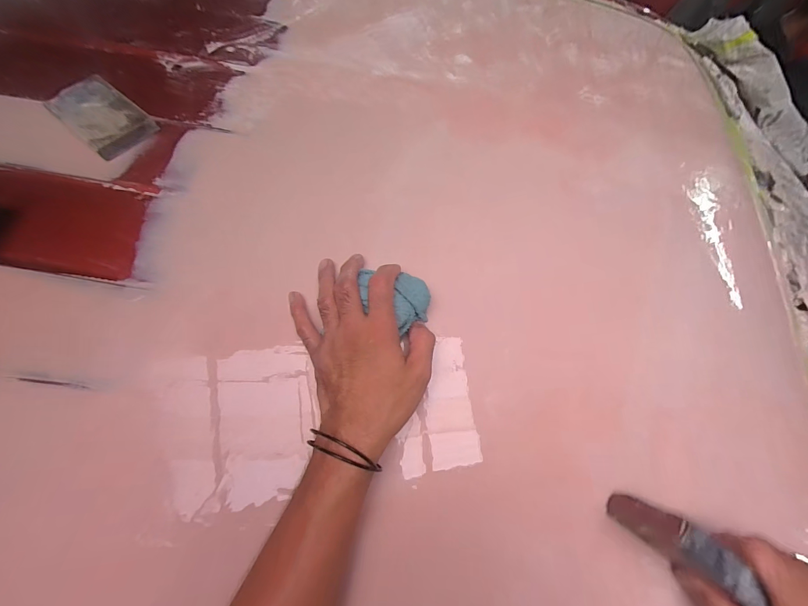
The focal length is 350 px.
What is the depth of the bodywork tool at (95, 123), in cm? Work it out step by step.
Edges: (67, 86), (137, 145)
Actual span across the line of sight ≈ 10.8 cm
Apparent span = √((137 − 67)² + (145 − 86)²) = 92 px
Distance = focal length × actual span ÷ apparent span = 350 × 10.8 ÷ 92 = 41.1 cm
